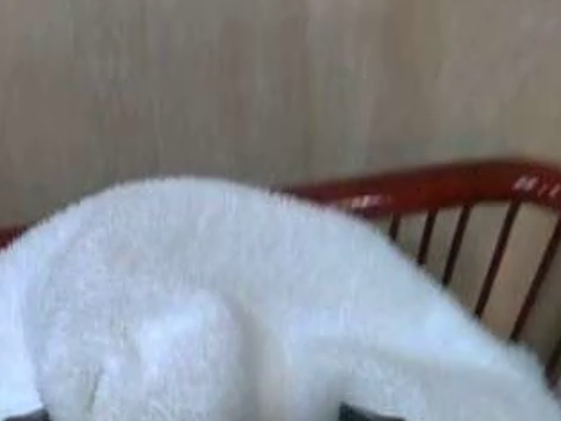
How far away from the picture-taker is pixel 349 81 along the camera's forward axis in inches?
11.93

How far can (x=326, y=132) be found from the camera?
31.8 cm

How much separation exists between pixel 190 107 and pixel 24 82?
0.083 m

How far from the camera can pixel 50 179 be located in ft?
0.975

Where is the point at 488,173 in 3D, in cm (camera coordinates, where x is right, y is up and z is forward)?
(9.6, 1.3, 29.7)

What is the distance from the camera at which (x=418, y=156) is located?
1.113 feet

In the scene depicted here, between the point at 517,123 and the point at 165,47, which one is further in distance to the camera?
the point at 517,123

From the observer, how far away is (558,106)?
1.112 ft

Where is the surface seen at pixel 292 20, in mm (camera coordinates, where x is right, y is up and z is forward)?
(4, 67, 278)

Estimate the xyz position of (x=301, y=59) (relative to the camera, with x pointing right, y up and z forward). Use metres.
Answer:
(0.009, 0.055, 0.291)

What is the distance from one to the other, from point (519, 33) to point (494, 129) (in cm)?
4.5

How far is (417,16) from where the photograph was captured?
292 mm

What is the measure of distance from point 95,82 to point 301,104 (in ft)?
0.343

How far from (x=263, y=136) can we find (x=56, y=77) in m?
0.109

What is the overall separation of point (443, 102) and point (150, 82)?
0.500ft

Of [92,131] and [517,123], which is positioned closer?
[92,131]

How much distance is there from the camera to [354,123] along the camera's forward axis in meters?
0.319

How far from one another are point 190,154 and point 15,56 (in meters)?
0.097

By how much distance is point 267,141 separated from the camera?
313mm

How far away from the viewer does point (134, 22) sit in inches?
10.30
